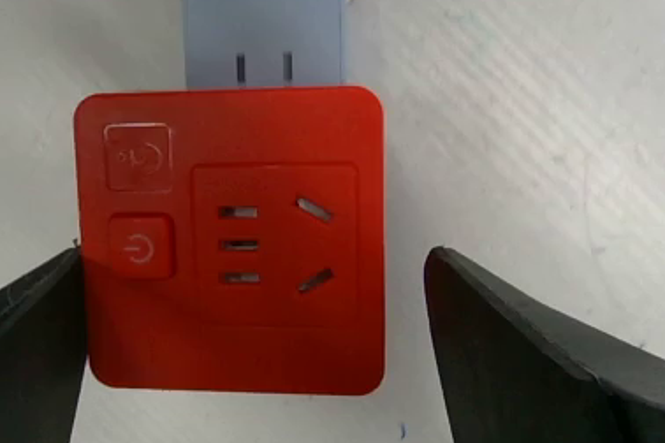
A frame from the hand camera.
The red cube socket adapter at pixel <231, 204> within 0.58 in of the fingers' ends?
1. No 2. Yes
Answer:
1
